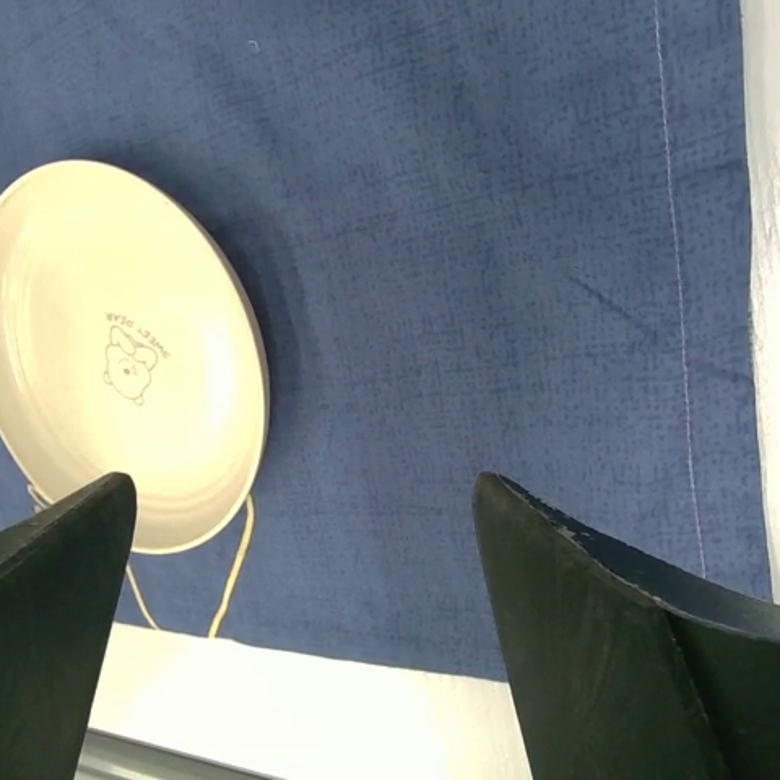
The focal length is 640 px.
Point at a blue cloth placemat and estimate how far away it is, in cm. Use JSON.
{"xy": [475, 207], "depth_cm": 23.2}
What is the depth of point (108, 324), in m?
0.334
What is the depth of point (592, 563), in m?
0.092
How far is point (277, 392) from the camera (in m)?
0.298
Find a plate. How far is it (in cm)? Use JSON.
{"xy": [114, 337], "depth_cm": 33.4}
